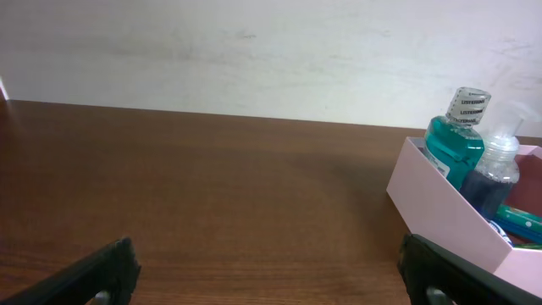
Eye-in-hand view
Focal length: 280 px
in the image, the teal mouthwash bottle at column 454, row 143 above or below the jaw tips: Above.
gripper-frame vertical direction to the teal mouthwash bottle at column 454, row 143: Down.
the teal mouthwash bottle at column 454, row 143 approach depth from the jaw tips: 0.205 metres.
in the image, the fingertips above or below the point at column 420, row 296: Above.
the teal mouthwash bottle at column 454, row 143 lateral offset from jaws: 0.201 metres to the right.
